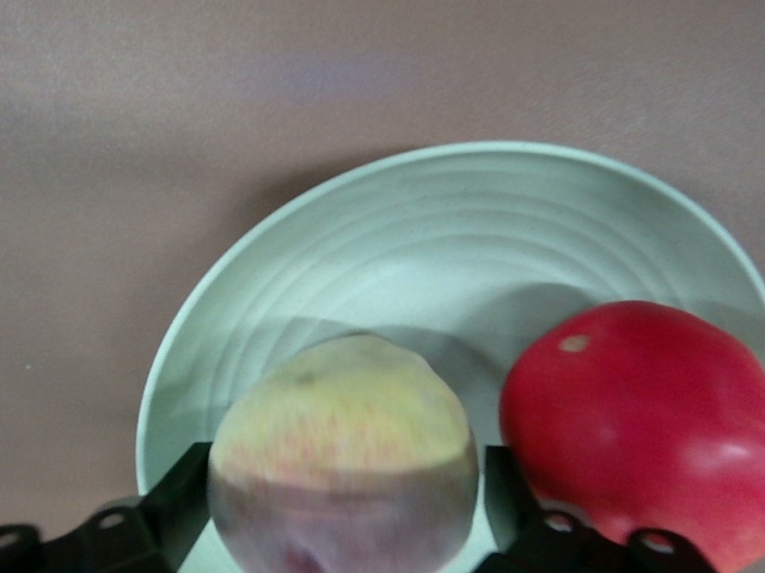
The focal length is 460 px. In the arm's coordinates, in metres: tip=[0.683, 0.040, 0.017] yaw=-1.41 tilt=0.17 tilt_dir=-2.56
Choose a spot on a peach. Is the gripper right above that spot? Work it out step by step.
Peach: at (344, 460)
Spot straight below the gripper: (354, 425)
Offset right in the picture ≈ -0.002 m
Offset up in the picture ≈ 0.029 m (measured parallel to the ground, though from here the point appears below the landing spot)
Picture right, in the arm's axes = (cos(yaw), sin(yaw)) = (cos(-1.41), sin(-1.41)) = (0.160, -0.987)
Picture up, in the arm's axes = (-sin(yaw), cos(yaw)) = (0.987, 0.160)
Move = offset right × picture right + offset up × picture up = -0.002 × (0.160, -0.987) + 0.029 × (0.987, 0.160) = (0.028, 0.007) m
Target = tip + move = (0.683, 0.040) + (0.028, 0.007) = (0.711, 0.047) m
Distance to move = √(0.028² + 0.007²) = 0.029 m
Lined up (within 0.02 m)? 0.029 ≥ 0.02, so no
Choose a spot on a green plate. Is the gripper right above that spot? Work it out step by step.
Green plate: at (395, 239)
Spot straight below the gripper: (354, 425)
Offset right in the picture ≈ 0.016 m
Offset up in the picture ≈ 0.074 m
Picture right, in the arm's axes = (cos(yaw), sin(yaw)) = (cos(-1.41), sin(-1.41)) = (0.160, -0.987)
Picture up, in the arm's axes = (-sin(yaw), cos(yaw)) = (0.987, 0.160)
Move = offset right × picture right + offset up × picture up = 0.016 × (0.160, -0.987) + 0.074 × (0.987, 0.160) = (0.076, -0.004) m
Target = tip + move = (0.683, 0.040) + (0.076, -0.004) = (0.759, 0.036) m
Distance to move = √(0.076² + (-0.004)²) = 0.076 m
Lined up (within 0.02 m)? 0.076 ≥ 0.02, so no
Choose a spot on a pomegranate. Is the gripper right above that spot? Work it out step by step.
Pomegranate: at (640, 412)
Spot straight below the gripper: (354, 425)
Offset right in the picture ≈ 0.069 m
Offset up in the picture ≈ 0.042 m
Picture right, in the arm's axes = (cos(yaw), sin(yaw)) = (cos(-1.41), sin(-1.41)) = (0.160, -0.987)
Picture up, in the arm's axes = (-sin(yaw), cos(yaw)) = (0.987, 0.160)
Move = offset right × picture right + offset up × picture up = 0.069 × (0.160, -0.987) + 0.042 × (0.987, 0.160) = (0.052, -0.061) m
Target = tip + move = (0.683, 0.040) + (0.052, -0.061) = (0.735, -0.021) m
Distance to move = √(0.052² + (-0.061)²) = 0.080 m
Lined up (within 0.02 m)? 0.080 ≥ 0.02, so no
